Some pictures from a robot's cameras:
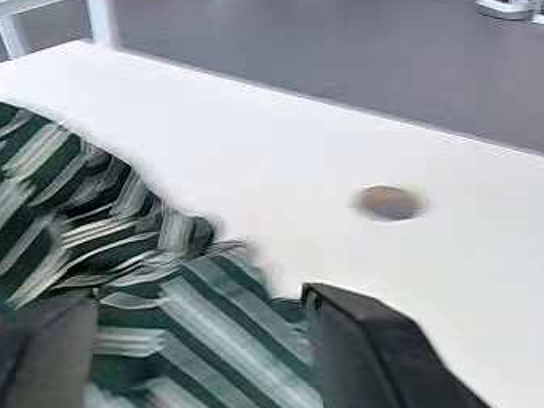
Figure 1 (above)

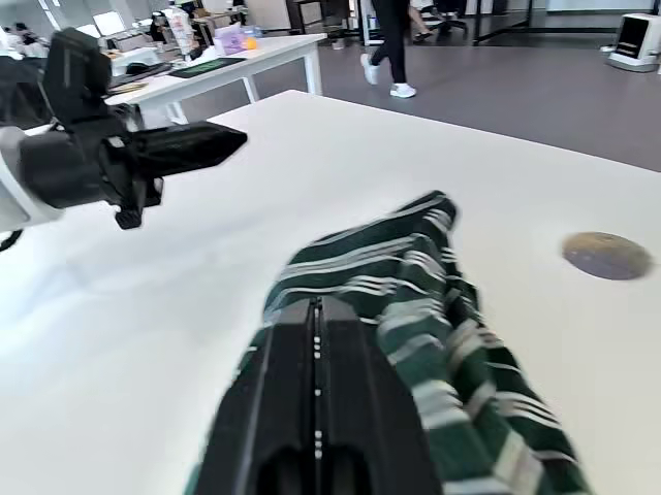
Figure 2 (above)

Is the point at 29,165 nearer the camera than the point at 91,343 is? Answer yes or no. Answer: Yes
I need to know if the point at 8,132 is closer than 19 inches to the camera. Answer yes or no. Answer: Yes
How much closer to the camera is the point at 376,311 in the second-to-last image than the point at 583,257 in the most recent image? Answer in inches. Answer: 6.0 inches
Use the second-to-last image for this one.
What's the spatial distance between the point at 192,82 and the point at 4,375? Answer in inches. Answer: Around 22.9 inches
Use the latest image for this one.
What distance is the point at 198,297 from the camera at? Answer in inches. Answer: Around 10.8 inches
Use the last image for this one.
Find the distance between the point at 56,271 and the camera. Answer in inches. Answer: Around 13.4 inches
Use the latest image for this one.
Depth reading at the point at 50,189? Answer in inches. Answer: Around 9.1 inches
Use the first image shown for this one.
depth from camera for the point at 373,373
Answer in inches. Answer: Around 2.7 inches
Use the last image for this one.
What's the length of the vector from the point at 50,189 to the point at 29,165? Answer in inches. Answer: Around 0.8 inches
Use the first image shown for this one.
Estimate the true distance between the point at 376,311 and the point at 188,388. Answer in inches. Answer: Around 6.9 inches
